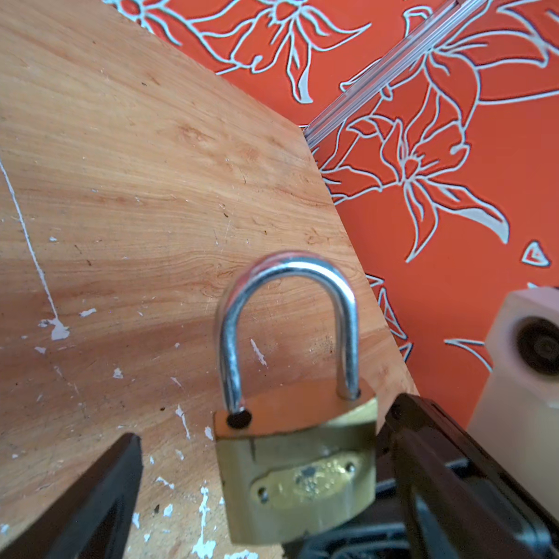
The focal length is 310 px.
**Question:** If the screen darkens row by row starting at the top, which of the padlock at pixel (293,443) or the steel shackle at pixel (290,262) goes dark first?
**Answer:** the steel shackle

**Question:** If the image is covered over from the top downward, is the steel shackle hidden before the padlock?
**Answer:** yes

